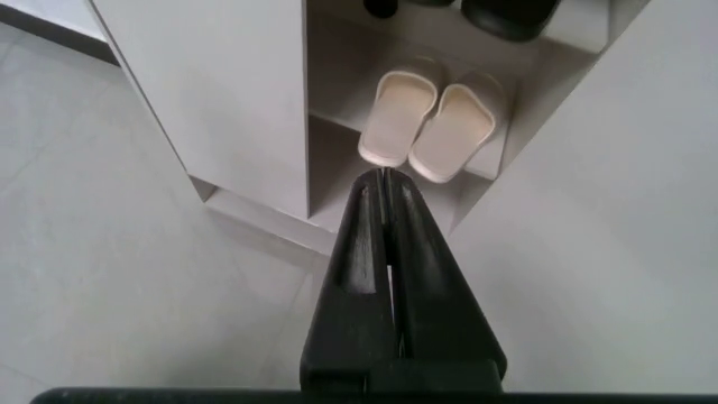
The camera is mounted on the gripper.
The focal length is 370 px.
- Pick the farther one: the spot at (393,63) or the spot at (107,67).
- The spot at (107,67).
- How far from the camera would you say the spot at (249,338) is?
- 24.7 in.
- depth from camera for the spot at (21,132)
- 31.7 in.
- Along the viewing direction, how far away is the spot at (202,184)?
- 26.6 in.
- Find out if the spot at (444,170) is farther than 20 in from the camera
(yes/no)
- No.
- What is the depth value of the spot at (313,275)?
- 26.3 in.
- I want to know how far the spot at (249,338) is from the spot at (444,170).
- 17.8 in.
- Now find how far the spot at (313,275) is from the spot at (202,184).
- 10.4 in.
